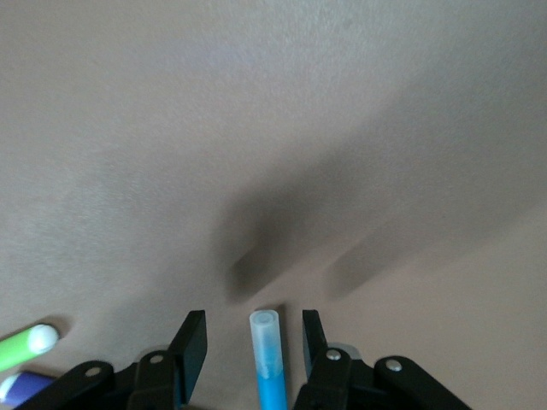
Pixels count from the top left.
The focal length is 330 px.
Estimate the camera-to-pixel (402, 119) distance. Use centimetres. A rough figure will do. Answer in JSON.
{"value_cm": 15}
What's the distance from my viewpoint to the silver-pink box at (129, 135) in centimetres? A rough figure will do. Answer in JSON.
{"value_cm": null}
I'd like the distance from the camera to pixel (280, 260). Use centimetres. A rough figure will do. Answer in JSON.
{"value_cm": 17}
